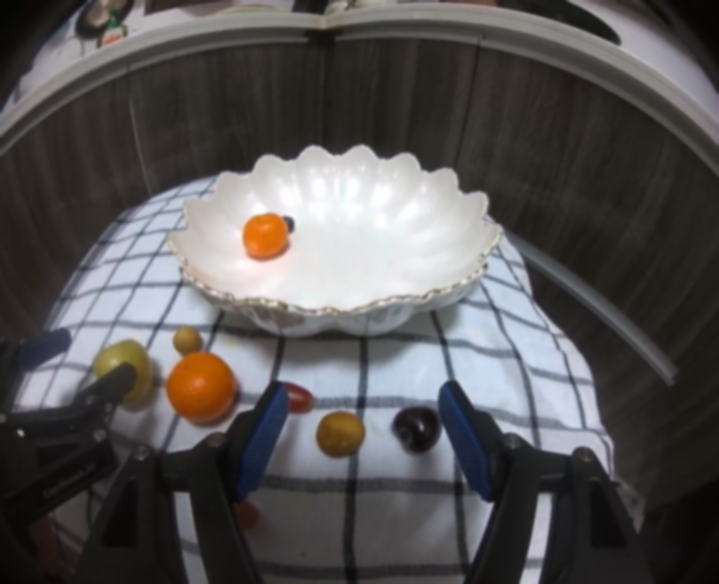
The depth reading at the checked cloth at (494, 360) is 19.0 cm.
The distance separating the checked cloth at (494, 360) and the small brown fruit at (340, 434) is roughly 12.7 cm.
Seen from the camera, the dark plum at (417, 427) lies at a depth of 14.0 cm.
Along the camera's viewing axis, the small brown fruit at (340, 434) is 13.5 cm out.
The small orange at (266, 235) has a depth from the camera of 23.3 cm.
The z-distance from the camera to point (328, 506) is 12.3 cm.
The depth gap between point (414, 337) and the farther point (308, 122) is 36.3 cm.
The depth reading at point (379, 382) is 18.0 cm.
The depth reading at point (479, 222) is 22.2 cm.
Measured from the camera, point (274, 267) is 24.3 cm away.
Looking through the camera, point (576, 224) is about 32.3 cm away.
